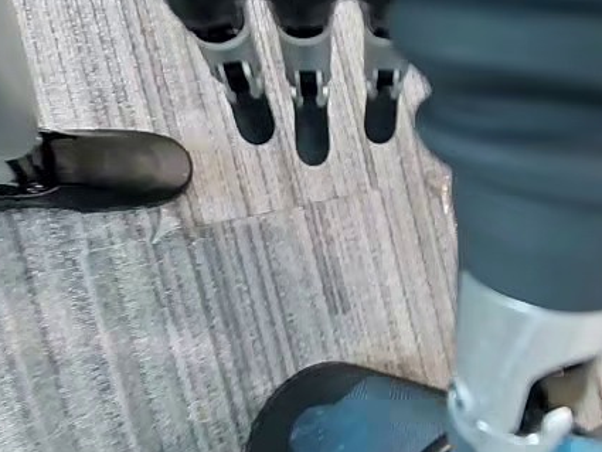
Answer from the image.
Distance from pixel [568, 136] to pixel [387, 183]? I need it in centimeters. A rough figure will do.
45 cm
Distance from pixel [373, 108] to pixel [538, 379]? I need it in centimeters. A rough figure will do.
11 cm
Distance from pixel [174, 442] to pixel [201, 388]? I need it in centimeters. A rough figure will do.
5 cm
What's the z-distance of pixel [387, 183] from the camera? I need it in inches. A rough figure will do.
19 in
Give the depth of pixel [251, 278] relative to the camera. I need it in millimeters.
427 mm
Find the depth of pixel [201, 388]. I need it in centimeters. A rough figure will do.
40 cm
